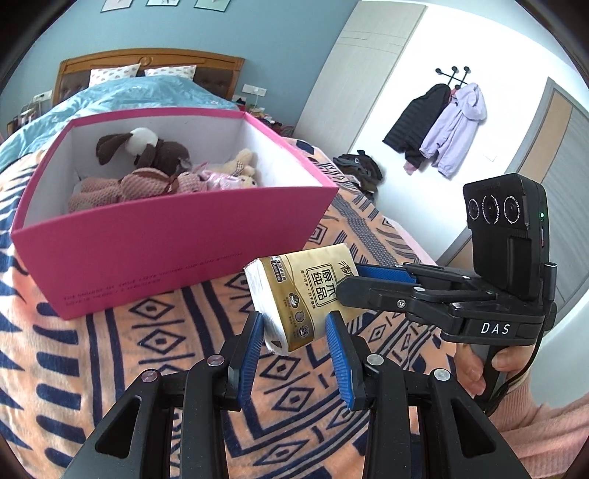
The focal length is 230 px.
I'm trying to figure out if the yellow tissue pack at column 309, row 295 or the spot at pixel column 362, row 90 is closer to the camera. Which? It looks like the yellow tissue pack at column 309, row 295 is nearer.
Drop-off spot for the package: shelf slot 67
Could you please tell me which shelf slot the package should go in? Shelf slot 67
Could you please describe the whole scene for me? A black gripper with blue-lined fingers is holding a yellowish package with printed characters over a bed covered in a patterned blanket. An open box with soft toys inside sits on the bed, and another gripper-like device held by a person is at the right. In the background are a wooden headboard, pillows, and jackets hanging on a white wall.
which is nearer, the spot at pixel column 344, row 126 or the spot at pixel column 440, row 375 The spot at pixel column 440, row 375, it seems.
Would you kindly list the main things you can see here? I can see a pink box of soft toys, a yellowish package, a patterned blanket, a bed with pillows, hanging jackets, and a black handheld gripper.
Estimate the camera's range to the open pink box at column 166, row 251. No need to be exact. It's 6 in away.
